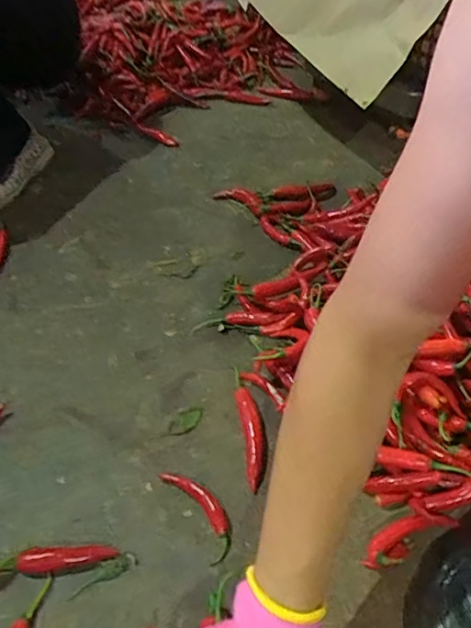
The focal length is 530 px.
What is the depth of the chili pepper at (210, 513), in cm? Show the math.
Endpoints: (166, 472), (221, 562)
True size ~ 10.6 cm
Apparent size = sqrt((221 - 166)**2 + (562 - 472)**2) = 105 px
Distance from the camera = focal length * true size / apparent size = 530 * 10.6 / 105 = 53.5 cm
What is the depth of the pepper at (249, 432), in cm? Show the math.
Endpoints: (237, 372), (256, 492)
True size ~ 13.9 cm
Apparent size = sqrt((256 - 237)**2 + (492 - 372)**2) = 121 px
Distance from the camera = focal length * true size / apparent size = 530 * 13.9 / 121 = 60.9 cm
